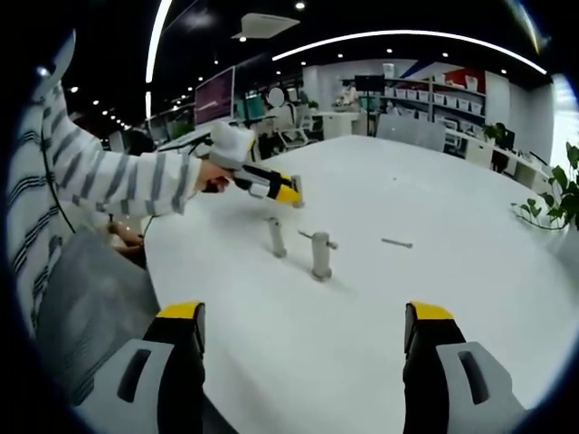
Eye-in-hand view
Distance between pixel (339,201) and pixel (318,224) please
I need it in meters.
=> around 0.096 meters
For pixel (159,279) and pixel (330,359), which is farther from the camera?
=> pixel (159,279)
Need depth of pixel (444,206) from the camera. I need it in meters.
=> around 0.345 meters
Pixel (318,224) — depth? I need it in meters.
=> around 0.336 meters
